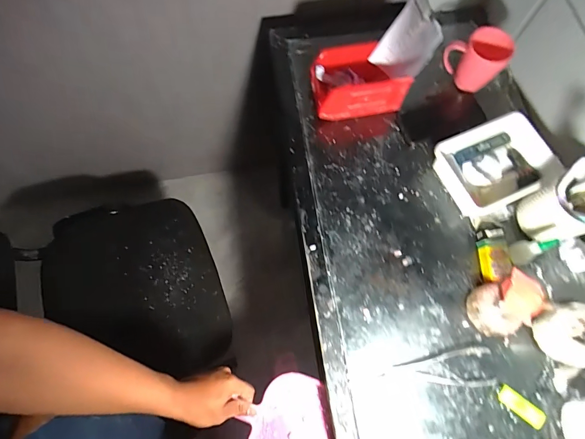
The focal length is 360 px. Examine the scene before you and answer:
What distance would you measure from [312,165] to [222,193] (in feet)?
2.59

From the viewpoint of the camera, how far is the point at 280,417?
0.58 metres

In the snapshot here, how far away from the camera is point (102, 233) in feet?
3.08

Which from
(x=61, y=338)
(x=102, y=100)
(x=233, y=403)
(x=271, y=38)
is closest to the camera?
(x=61, y=338)

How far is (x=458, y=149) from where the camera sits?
663 mm

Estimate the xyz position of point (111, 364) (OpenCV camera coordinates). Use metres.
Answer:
(-0.215, 0.173, 0.427)

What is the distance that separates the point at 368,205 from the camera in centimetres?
65.3

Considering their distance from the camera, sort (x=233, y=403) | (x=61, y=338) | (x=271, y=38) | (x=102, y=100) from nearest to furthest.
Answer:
(x=61, y=338), (x=233, y=403), (x=271, y=38), (x=102, y=100)

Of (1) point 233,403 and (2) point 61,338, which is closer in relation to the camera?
(2) point 61,338

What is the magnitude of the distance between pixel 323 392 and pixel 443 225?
35.7cm

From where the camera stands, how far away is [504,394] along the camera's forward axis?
548 mm

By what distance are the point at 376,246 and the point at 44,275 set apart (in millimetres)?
822

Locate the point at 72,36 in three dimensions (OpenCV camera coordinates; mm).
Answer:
(-519, -433, 848)

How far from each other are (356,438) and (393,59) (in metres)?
0.64

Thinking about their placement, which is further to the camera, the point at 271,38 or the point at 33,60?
the point at 33,60

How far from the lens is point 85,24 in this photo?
32.34 inches

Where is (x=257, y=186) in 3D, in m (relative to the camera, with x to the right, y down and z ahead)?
(-0.131, -0.126, 1.357)

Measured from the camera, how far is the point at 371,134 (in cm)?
70.0

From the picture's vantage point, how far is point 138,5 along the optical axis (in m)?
0.78

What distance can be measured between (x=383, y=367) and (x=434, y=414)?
100 mm

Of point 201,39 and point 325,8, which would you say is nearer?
point 325,8

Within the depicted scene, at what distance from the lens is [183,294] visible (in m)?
0.90

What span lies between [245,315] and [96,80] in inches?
33.49
